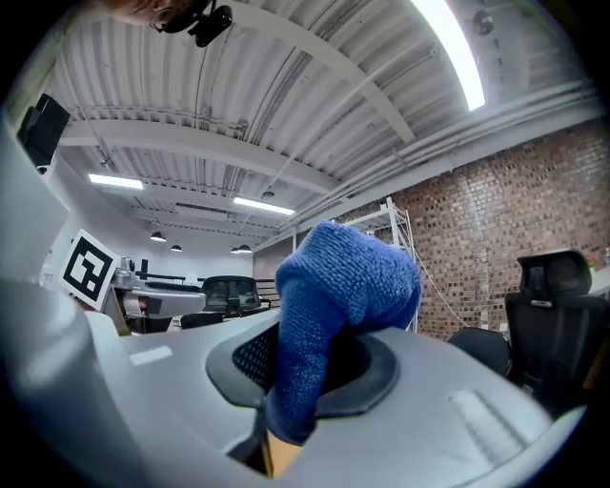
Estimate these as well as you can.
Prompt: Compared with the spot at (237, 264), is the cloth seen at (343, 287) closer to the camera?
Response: yes

